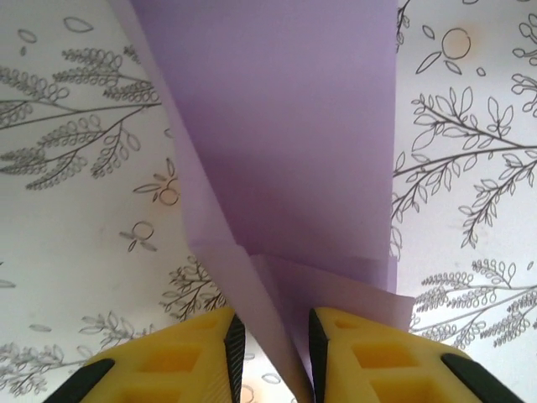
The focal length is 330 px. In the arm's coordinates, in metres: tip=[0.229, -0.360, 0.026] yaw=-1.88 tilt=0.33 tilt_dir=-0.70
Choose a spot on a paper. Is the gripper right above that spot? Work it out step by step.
Paper: pixel (280, 98)
Going straight down, the gripper lands at: (276, 318)
Error right in the image ≈ 0.003 m
Error up in the image ≈ 0.063 m
Image right, in the arm's axes = (cos(yaw), sin(yaw)) = (cos(-1.88), sin(-1.88)) = (-0.304, -0.953)
Image up, in the arm's axes = (-sin(yaw), cos(yaw)) = (0.953, -0.304)
Move = error right * image right + error up * image up = 0.003 * (-0.304, -0.953) + 0.063 * (0.953, -0.304) = (0.059, -0.022) m
Target = tip + move = (0.229, -0.360) + (0.059, -0.022) = (0.288, -0.382) m
Distance to move = sqrt(0.059^2 + (-0.022)^2) = 0.063 m
Lined up (within 0.02 m)? 0.063 >= 0.02, so no
